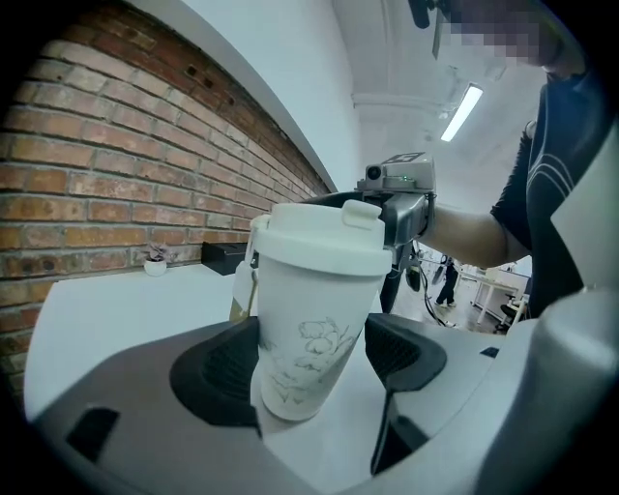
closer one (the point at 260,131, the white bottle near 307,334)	The white bottle near 307,334.
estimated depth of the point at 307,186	109 centimetres.
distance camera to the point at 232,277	41 centimetres.
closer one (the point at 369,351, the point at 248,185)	The point at 369,351.
